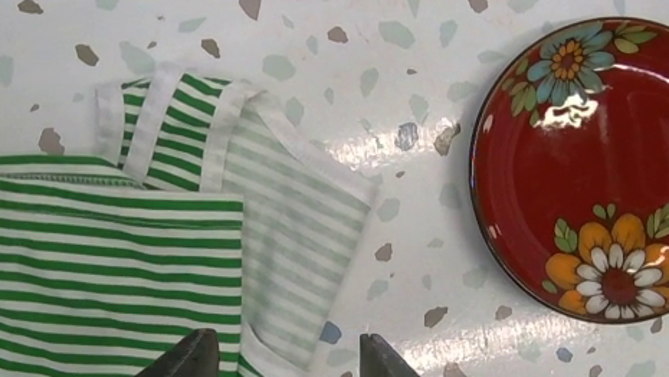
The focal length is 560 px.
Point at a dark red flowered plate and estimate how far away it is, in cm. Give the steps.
Location: (617, 157)
Edges: (616, 19), (616, 321)
Apparent size = 321 - 19 = 302 px
True size ~ 15.8 cm
Depth = focal length * true size / apparent size = 560 * 15.8 / 302 = 29.3 cm
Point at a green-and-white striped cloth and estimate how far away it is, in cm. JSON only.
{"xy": [183, 130], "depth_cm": 28.0}
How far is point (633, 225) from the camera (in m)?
0.30
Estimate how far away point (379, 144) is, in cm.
30.4
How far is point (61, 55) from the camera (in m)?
0.29
